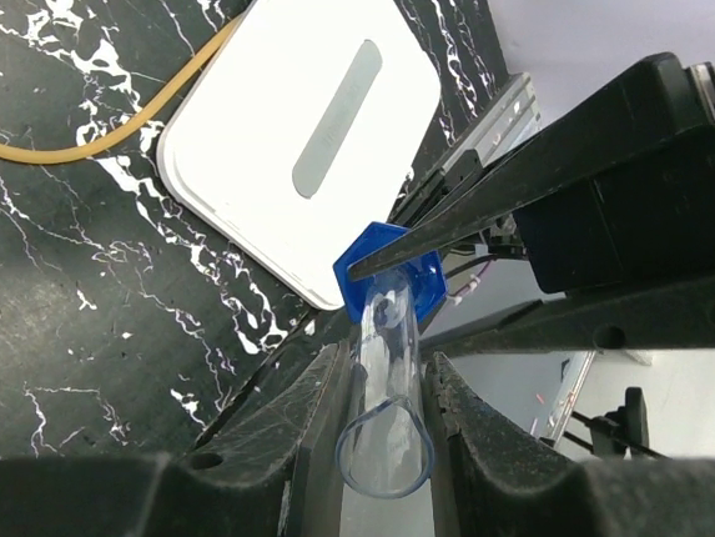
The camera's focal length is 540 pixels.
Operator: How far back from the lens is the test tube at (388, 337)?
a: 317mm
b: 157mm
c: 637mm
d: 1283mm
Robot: b
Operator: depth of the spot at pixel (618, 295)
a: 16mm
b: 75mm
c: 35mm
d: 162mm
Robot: d
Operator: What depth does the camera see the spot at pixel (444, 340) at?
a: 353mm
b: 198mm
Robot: b
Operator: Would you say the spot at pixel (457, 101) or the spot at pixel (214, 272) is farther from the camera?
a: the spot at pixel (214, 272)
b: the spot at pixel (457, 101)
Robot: b
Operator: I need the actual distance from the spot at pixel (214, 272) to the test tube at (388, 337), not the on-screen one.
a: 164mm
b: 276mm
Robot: b
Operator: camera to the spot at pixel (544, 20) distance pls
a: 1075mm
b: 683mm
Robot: b
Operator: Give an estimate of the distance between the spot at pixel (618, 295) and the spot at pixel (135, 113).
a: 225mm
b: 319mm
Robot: b
